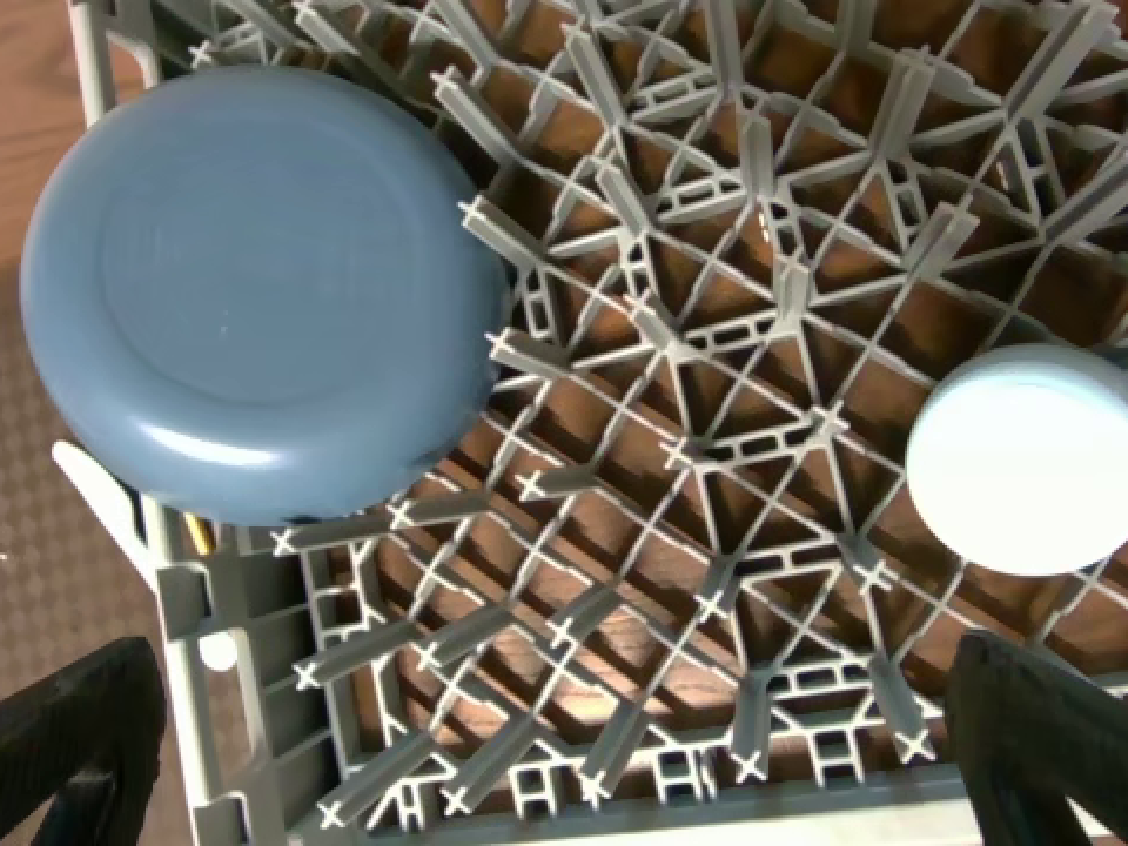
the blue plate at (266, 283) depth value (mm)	290
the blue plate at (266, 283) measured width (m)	0.182
